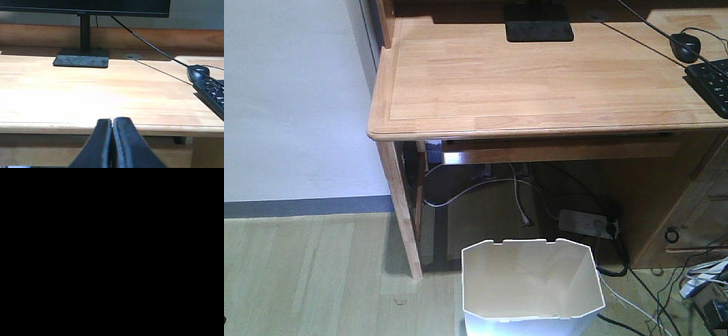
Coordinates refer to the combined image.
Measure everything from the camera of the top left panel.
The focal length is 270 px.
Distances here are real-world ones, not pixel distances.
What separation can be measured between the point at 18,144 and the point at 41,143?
0.047 meters

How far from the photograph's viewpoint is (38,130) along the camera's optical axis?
559mm

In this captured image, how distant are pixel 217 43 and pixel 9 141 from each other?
0.825 m

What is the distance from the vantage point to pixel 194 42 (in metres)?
1.051

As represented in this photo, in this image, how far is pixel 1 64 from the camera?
84.5 centimetres

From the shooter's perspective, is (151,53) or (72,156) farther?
(151,53)

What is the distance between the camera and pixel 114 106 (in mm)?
634

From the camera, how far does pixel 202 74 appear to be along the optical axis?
0.737m

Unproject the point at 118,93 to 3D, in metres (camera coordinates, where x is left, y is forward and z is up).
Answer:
(-0.018, 0.696, -0.024)

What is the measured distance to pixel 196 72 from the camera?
769 mm

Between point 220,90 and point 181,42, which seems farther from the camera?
point 181,42

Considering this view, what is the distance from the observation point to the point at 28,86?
2.326 ft

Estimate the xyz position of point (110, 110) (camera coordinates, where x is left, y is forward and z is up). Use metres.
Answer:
(0.003, 0.615, -0.060)

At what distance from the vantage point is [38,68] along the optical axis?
32.46 inches

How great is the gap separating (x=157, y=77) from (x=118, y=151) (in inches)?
27.79

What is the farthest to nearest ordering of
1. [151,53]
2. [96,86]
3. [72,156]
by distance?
[151,53] → [96,86] → [72,156]

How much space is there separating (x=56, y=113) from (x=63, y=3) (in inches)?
15.30
